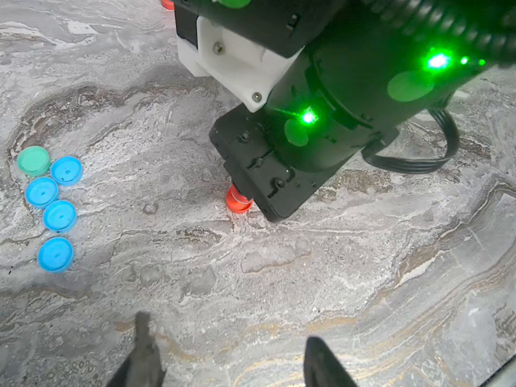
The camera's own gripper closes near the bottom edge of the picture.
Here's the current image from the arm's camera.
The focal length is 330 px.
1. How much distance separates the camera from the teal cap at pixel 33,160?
~30.0 cm
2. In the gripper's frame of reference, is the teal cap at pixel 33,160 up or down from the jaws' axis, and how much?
3.9 cm down
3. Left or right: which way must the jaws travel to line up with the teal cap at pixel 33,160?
Left
